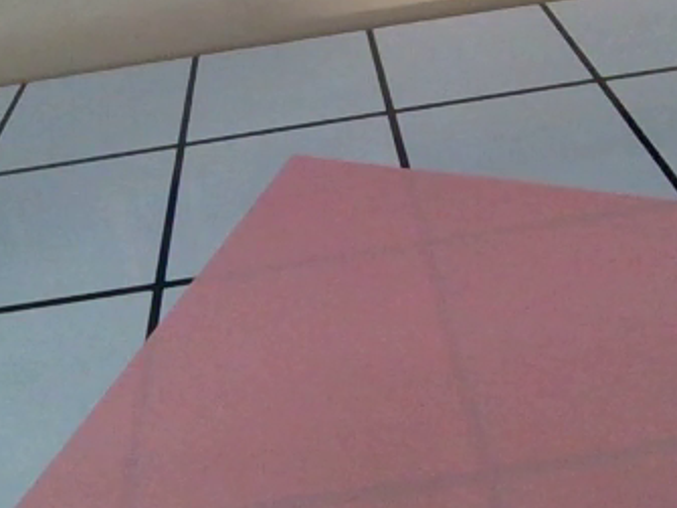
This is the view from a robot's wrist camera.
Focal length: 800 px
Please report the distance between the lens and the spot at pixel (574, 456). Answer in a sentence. The spot at pixel (574, 456) sits about 220 mm away.
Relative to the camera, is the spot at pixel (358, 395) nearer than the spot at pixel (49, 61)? Yep
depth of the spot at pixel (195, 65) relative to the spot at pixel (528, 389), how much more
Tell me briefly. by 203 mm
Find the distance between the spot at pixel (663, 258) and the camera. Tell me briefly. Roughly 275 mm from the viewpoint.
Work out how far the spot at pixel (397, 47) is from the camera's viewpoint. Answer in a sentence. The spot at pixel (397, 47) sits about 430 mm away.
